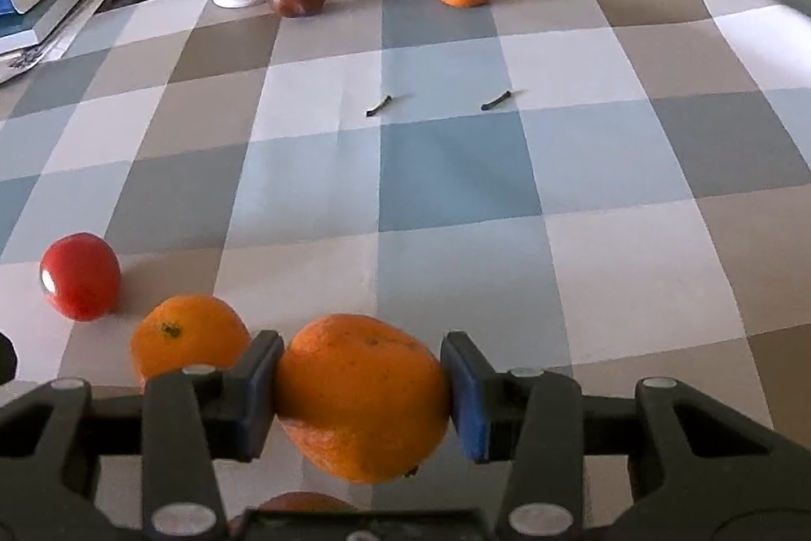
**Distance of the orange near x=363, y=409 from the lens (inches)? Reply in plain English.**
The distance from the camera to the orange near x=363, y=409 is 4.4 inches.

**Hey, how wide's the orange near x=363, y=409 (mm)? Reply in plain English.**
From the image, the width of the orange near x=363, y=409 is estimated at 37 millimeters.

